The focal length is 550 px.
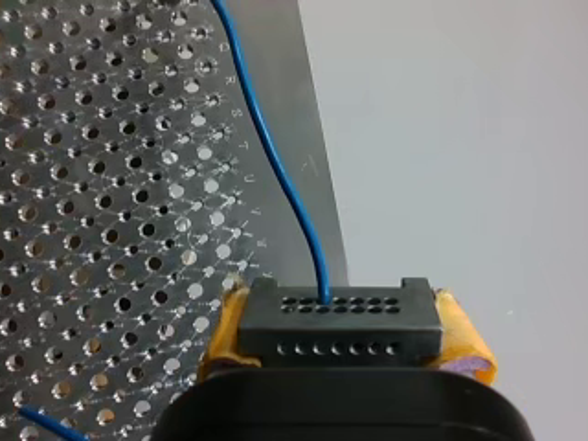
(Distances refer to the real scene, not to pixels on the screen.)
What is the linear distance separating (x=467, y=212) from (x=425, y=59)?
0.350 ft

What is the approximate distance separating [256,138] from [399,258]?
0.395ft

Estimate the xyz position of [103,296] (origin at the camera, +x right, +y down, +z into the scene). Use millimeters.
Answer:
(-106, 43, 318)

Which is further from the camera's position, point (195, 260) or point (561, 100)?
point (561, 100)

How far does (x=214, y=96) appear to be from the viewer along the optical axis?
33.5cm

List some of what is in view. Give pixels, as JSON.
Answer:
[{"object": "black connector", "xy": [339, 322]}]

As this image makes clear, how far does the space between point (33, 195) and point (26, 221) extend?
1.5 centimetres

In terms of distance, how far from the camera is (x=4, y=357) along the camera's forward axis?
0.31 metres

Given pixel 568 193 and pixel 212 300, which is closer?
pixel 212 300

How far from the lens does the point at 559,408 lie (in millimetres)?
373

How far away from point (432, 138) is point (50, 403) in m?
0.28

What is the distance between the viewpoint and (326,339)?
0.10 meters

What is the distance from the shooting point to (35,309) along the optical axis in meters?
0.31

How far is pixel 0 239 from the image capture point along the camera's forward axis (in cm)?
31.3

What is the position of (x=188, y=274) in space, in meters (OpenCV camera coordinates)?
(-0.061, 0.032, 0.325)

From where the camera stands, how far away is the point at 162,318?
0.32 meters

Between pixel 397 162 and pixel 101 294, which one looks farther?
pixel 397 162

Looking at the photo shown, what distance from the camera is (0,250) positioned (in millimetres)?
315
